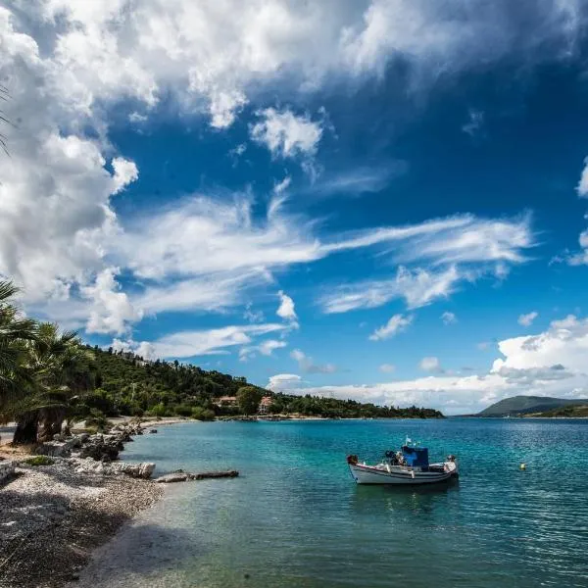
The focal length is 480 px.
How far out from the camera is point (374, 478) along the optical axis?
138ft

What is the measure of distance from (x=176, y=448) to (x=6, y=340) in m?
55.5

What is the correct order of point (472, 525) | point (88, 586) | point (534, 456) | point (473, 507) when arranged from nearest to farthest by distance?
point (88, 586), point (472, 525), point (473, 507), point (534, 456)

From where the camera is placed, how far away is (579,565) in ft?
71.2

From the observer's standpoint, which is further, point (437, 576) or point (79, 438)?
point (79, 438)

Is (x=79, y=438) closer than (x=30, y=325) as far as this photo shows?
No

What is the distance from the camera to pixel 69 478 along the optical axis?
33656 mm

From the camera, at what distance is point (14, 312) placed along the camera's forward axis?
76.3ft

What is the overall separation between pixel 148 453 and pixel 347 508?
131 feet

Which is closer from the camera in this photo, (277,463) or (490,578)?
(490,578)

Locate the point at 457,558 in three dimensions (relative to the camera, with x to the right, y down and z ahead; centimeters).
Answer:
(774, 1252, 2273)

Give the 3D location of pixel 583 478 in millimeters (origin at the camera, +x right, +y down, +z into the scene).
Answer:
(29635, 18904, 49062)

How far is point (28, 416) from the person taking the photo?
47.8m

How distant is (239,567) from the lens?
2034cm

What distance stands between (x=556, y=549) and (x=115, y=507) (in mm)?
24504

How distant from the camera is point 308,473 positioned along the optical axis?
1955 inches

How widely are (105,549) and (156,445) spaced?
59385 millimetres

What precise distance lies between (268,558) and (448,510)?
1757 cm

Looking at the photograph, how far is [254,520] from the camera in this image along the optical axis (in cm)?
2869

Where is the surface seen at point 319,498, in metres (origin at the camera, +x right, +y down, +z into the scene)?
(1.98, 15.56, 36.50)

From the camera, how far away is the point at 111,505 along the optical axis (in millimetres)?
29109

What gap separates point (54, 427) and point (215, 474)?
22.6 metres

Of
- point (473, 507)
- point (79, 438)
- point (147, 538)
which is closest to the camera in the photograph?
point (147, 538)
